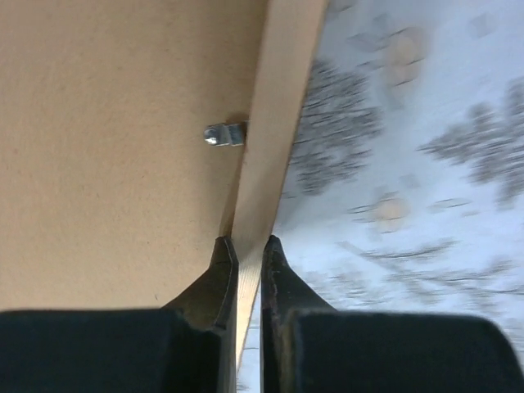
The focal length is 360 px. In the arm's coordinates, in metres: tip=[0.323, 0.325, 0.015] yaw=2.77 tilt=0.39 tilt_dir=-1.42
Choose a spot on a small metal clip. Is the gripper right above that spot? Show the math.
Small metal clip: pixel (223, 134)
Going straight down, the gripper lands at: (253, 234)
Error right in the image ≈ -0.008 m
Error up in the image ≈ 0.048 m
Image right, in the arm's axes = (cos(yaw), sin(yaw)) = (cos(2.77), sin(2.77)) = (-0.932, 0.363)
Image up, in the arm's axes = (-sin(yaw), cos(yaw)) = (-0.363, -0.932)
Move = error right * image right + error up * image up = -0.008 * (-0.932, 0.363) + 0.048 * (-0.363, -0.932) = (-0.010, -0.048) m
New position = tip + move = (0.323, 0.325) + (-0.010, -0.048) = (0.313, 0.277) m
Distance to move = sqrt((-0.010)^2 + (-0.048)^2) = 0.049 m
Lined up (within 0.02 m)? 0.049 >= 0.02, so no
